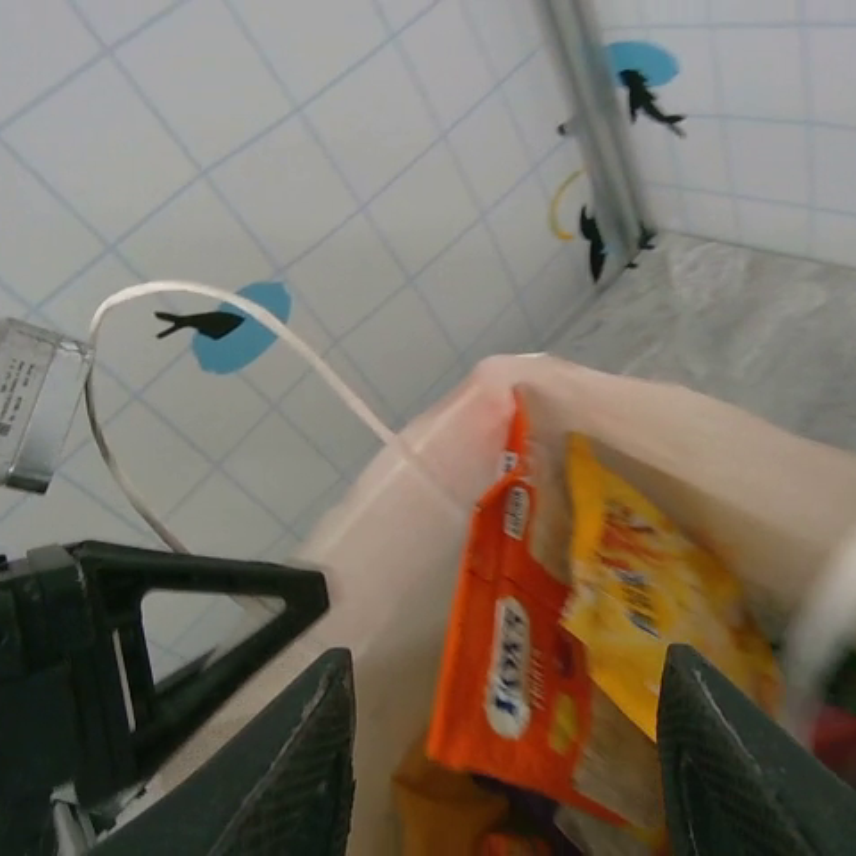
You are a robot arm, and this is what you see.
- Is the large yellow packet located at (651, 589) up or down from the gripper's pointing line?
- You'd move down.
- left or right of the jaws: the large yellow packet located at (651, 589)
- Right, judging by the image.
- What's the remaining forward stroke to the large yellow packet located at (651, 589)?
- About 10.5 centimetres.
